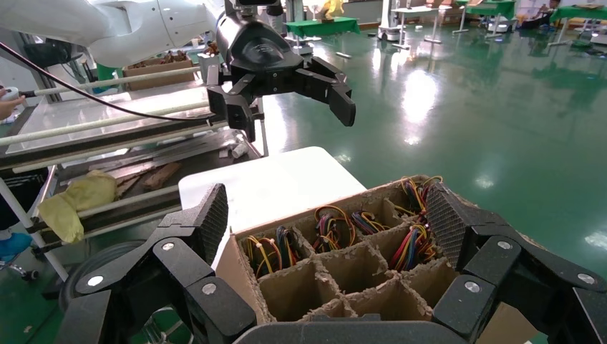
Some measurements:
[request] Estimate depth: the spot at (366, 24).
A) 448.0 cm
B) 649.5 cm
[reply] B
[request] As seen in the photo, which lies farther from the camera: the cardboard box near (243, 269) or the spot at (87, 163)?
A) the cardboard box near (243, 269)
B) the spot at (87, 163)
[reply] B
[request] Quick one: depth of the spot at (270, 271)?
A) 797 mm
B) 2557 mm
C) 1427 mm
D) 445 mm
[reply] D
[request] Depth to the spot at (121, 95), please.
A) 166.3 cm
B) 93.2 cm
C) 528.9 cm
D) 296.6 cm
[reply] A
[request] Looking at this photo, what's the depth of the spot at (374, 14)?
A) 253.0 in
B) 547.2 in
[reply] A
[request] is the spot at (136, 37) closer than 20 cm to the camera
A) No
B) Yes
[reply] A
